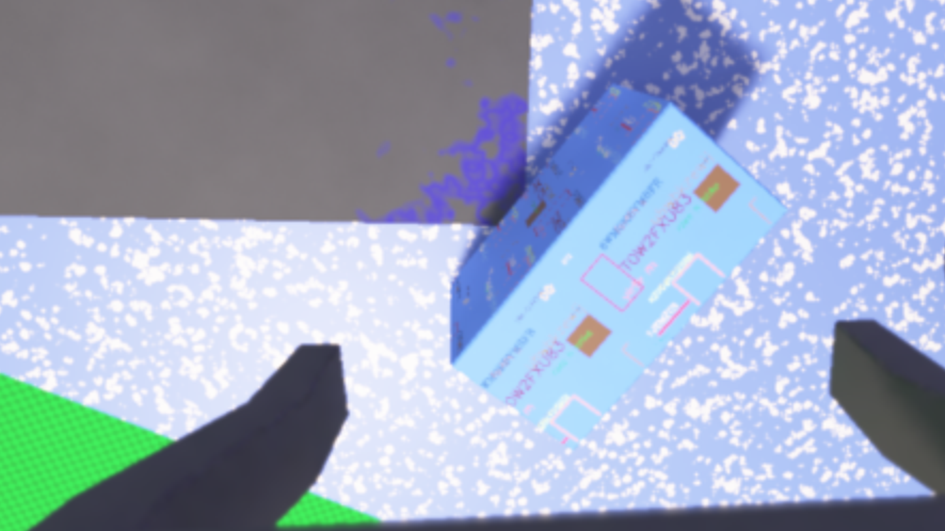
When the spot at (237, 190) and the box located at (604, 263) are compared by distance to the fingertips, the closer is the box located at (604, 263).
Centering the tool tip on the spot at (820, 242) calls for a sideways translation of 0.128 metres to the right.
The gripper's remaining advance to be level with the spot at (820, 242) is 0.216 metres.
